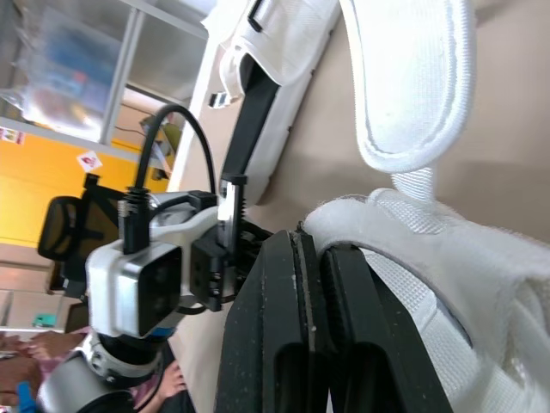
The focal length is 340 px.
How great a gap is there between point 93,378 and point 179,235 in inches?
6.68

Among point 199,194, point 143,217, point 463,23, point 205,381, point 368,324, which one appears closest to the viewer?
point 368,324

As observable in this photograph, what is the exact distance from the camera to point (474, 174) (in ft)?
0.49

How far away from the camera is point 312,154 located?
0.887 ft

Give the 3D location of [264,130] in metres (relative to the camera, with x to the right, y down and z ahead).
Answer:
(-0.007, -0.067, 0.292)

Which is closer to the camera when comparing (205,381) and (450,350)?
(450,350)

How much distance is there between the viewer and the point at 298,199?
272 mm

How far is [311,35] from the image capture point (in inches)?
10.91

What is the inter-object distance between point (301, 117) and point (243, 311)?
0.26 m

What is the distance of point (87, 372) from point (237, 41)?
29.8cm

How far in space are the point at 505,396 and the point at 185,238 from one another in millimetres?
168

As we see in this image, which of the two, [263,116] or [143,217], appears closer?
[143,217]

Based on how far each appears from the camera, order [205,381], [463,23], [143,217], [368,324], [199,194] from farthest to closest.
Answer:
[205,381] → [199,194] → [143,217] → [463,23] → [368,324]

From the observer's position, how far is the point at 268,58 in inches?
10.56

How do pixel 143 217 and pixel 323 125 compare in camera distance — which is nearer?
pixel 143 217

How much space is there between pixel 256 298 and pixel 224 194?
5.45 inches

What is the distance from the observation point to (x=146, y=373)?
28.5 centimetres

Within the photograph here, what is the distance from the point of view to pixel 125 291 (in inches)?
6.65

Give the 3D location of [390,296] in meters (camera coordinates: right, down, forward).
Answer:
(0.024, 0.018, 0.067)

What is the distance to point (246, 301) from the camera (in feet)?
0.22

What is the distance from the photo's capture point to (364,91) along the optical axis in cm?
11.6

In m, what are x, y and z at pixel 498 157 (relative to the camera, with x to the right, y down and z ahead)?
(0.097, -0.022, 0.142)

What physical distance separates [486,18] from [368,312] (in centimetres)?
17.7
